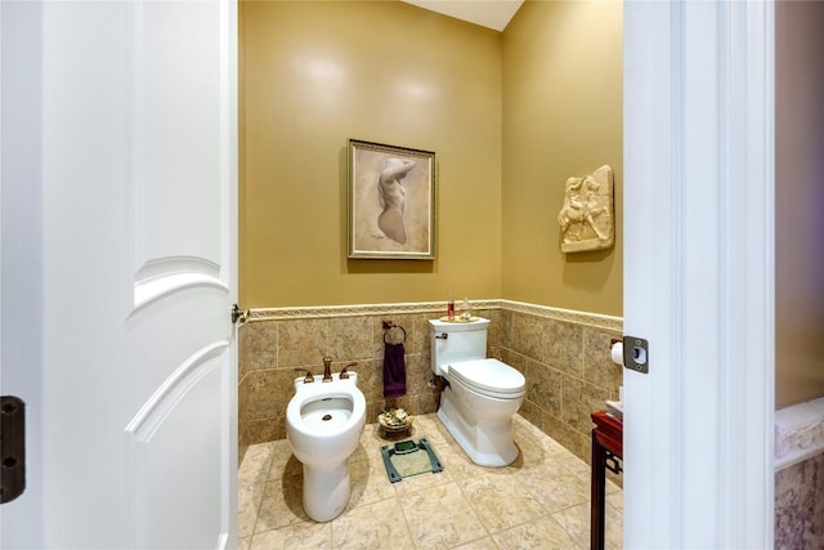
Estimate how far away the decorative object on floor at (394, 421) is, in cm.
185.5
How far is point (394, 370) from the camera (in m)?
1.958
